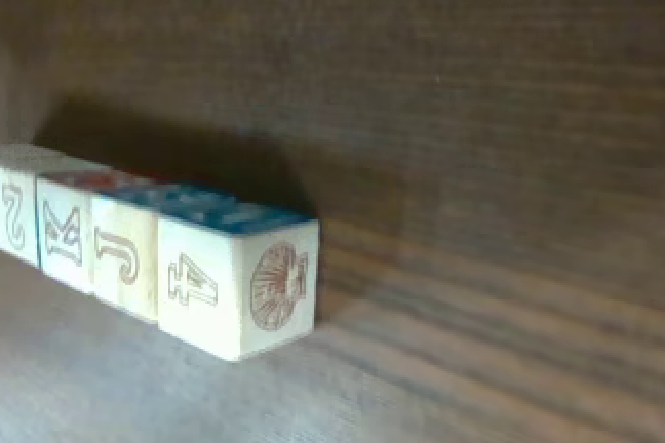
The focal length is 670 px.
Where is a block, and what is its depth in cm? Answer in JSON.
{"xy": [237, 247], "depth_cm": 15.0}
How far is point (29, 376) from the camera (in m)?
0.300
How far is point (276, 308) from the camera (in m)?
0.164
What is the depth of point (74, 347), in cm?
26.7
